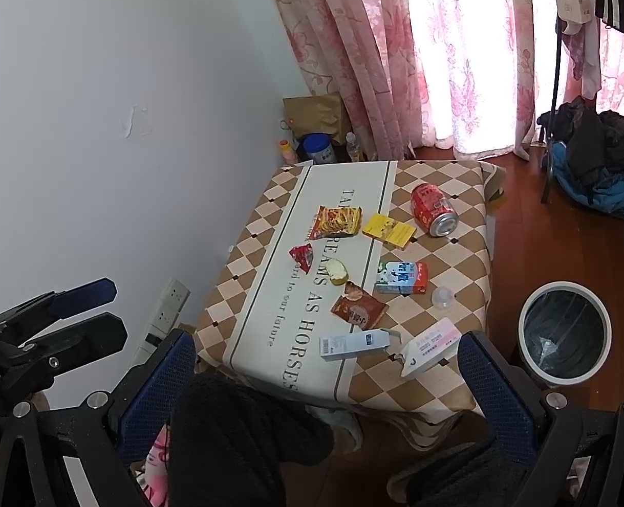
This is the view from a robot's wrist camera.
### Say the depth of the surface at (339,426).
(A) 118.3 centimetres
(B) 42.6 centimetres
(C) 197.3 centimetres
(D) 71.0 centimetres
D

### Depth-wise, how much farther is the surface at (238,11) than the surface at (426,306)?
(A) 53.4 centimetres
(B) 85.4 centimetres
A

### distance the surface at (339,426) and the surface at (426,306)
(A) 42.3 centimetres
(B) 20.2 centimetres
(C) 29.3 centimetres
A

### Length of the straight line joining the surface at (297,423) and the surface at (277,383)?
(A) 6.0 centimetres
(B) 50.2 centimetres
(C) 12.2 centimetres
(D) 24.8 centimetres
C

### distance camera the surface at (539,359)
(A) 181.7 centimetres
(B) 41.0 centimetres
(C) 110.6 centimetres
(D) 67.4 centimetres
D

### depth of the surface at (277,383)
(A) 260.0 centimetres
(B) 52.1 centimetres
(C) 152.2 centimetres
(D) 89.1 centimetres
B

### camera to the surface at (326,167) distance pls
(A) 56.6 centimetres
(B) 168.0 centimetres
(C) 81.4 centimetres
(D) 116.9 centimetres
C

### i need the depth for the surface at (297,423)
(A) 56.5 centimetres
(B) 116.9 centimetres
A

